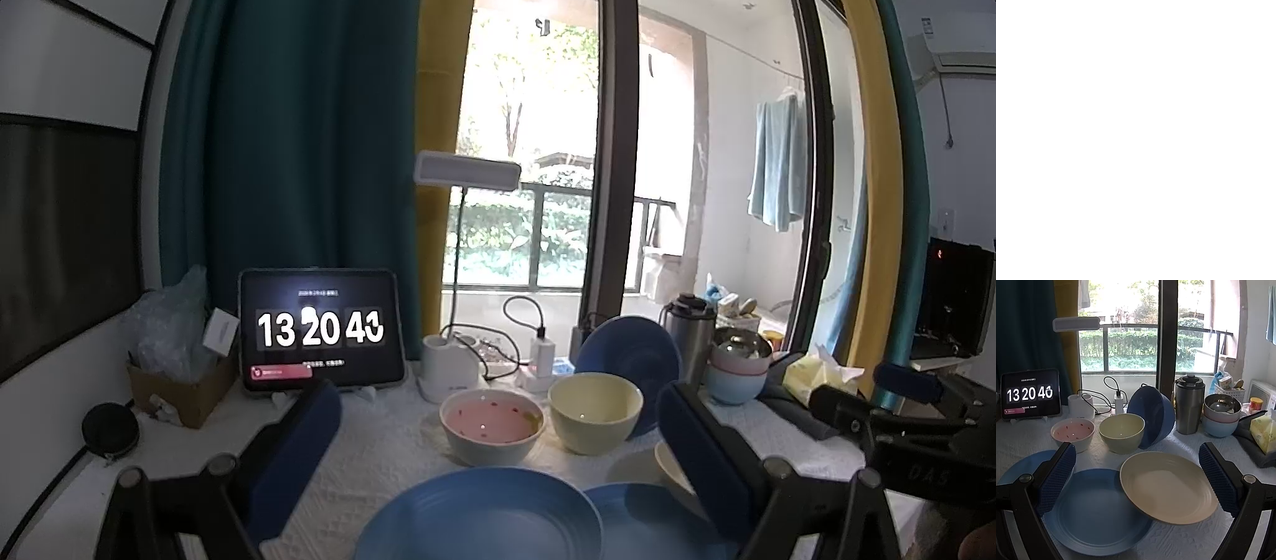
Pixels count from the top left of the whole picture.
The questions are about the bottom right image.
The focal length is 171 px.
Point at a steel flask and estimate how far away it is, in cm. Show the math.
Pixel: (1188, 405)
Edges: (1189, 373), (1191, 434)
Size in the image = √((1191 - 1189)² + (434 - 373)²) = 61 px
Real size ≈ 18.2 cm
Distance = focal length · real size / size in the image = 171 · 18.2 / 61 = 51.0 cm
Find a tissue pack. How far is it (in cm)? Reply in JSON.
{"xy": [1271, 430], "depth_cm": 33.7}
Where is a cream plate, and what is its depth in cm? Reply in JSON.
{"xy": [1167, 489], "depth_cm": 30.6}
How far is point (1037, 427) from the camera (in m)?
0.499
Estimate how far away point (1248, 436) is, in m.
0.412
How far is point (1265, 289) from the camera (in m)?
1.575
